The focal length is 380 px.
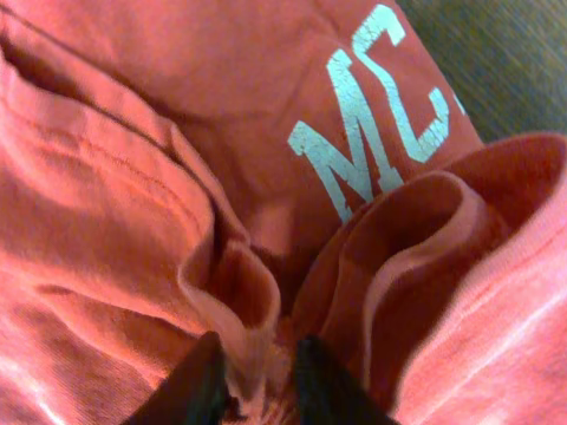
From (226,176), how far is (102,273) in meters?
0.05

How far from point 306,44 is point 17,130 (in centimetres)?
8.9

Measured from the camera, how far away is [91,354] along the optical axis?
0.13 m

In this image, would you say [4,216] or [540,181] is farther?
[4,216]

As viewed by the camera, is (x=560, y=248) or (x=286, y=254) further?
(x=286, y=254)

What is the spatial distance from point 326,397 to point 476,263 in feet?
0.15

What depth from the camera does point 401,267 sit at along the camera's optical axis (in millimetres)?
89

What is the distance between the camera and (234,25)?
103 millimetres

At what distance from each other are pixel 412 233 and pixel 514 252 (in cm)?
2.3

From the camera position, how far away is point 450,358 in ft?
0.30

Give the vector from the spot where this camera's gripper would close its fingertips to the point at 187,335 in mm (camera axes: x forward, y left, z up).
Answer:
(24, 24, -4)

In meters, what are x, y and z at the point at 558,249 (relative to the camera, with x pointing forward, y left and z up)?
(0.086, -0.059, -0.008)

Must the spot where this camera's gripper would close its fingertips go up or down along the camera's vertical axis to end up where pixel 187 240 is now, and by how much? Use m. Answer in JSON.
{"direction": "up", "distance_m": 0.026}

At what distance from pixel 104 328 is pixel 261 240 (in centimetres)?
6.2

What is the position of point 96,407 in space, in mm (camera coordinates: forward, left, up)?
(135, 69, -72)

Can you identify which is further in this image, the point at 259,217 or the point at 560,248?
the point at 259,217

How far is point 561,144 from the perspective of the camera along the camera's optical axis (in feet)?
0.28

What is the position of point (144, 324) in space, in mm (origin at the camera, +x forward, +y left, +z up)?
(121, 45, -36)

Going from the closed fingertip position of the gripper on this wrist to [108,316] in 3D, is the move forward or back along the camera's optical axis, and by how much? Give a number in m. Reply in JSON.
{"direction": "forward", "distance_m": 0.028}

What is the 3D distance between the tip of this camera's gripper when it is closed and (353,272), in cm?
3.2

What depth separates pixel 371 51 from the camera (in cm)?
10.4

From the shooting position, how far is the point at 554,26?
4.37 inches

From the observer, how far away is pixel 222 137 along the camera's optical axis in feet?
0.35

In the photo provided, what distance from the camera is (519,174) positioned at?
0.296ft

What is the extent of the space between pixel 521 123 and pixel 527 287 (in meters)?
0.05
